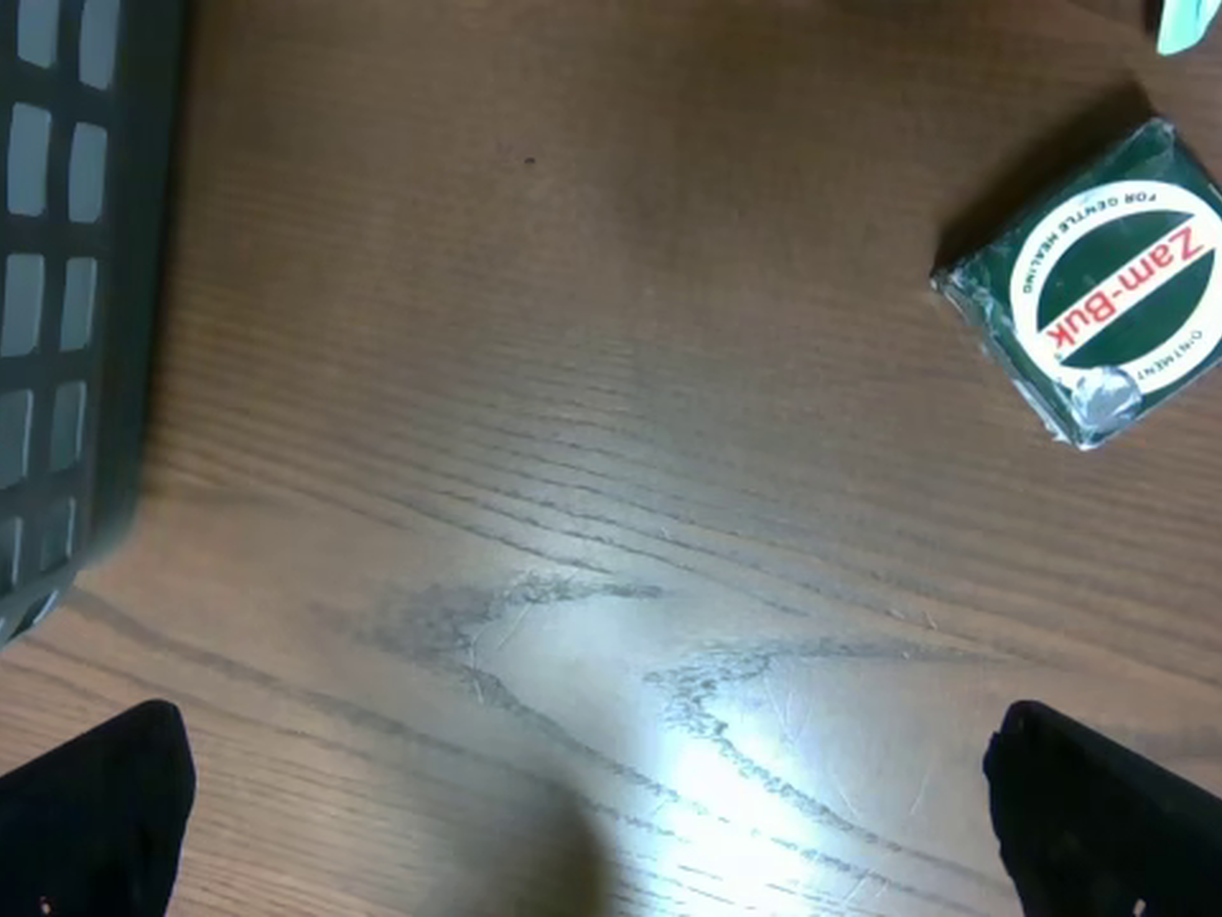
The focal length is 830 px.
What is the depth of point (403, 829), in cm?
30.8
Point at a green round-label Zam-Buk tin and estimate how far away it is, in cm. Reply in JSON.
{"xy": [1126, 284], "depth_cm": 21.4}
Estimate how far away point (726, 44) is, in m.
0.244
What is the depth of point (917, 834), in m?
0.274
